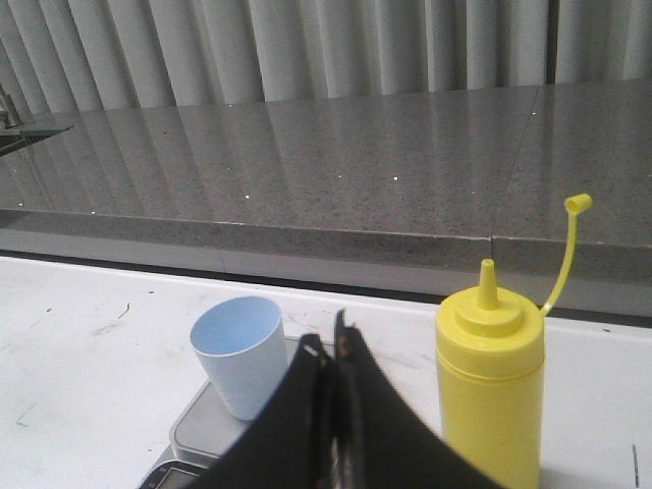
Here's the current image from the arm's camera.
**Give me the range from the camera to the surface at 397,291. In cm, please. Tell me briefly.**
Maybe 62.2 centimeters.

**Please tell me the depth of the surface at 303,106 as seen from the camera. In cm, please. Tell me briefly.**
About 118.6 centimeters.

**Does the gap between the lens and the surface at 513,279 exceed 23 centimeters?**
yep

**How far is the surface at 359,380 from me, looking through this camera in cm? Tell me briefly.**
Looks like 8.9 centimeters.

**Distance of the surface at 215,104 from the lens in cm? Answer in a sentence.**
It's about 136.6 centimeters away.

**Which of the surface at 273,79 and the surface at 94,343 is at the front, depth-wise? Tell me briefly.**
The surface at 94,343, I think.

